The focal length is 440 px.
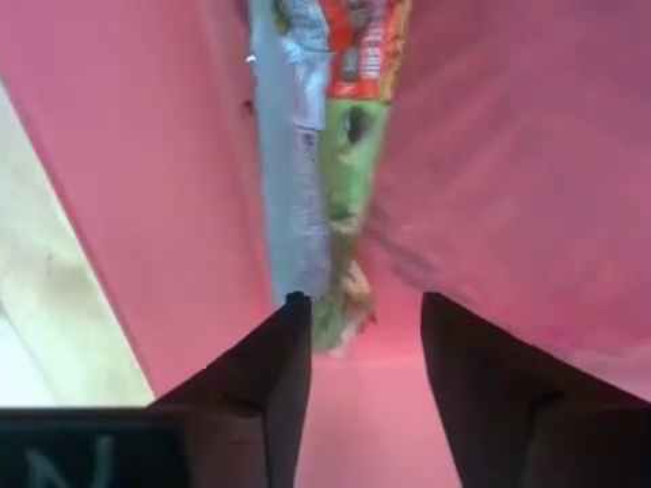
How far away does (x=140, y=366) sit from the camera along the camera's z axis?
0.650 ft

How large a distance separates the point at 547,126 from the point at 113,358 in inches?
7.60

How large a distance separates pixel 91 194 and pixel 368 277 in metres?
0.101

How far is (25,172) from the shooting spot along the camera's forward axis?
153mm

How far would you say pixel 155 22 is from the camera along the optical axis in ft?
0.409

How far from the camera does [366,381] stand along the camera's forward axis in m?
0.189

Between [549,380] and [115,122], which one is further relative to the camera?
[115,122]

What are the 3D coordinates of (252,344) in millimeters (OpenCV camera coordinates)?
(-12, 17, 77)

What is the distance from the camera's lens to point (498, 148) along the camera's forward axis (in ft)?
0.429

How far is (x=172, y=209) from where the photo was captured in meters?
0.155

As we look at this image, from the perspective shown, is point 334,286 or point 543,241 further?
point 543,241

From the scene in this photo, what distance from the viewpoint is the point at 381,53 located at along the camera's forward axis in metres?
0.088

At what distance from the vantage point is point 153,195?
0.503ft

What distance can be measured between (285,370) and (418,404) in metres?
0.142

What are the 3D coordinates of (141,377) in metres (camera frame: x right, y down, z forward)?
(-0.083, 0.061, 0.202)

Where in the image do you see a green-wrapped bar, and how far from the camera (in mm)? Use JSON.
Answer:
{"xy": [343, 149], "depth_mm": 96}

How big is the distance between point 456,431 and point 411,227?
7.5cm
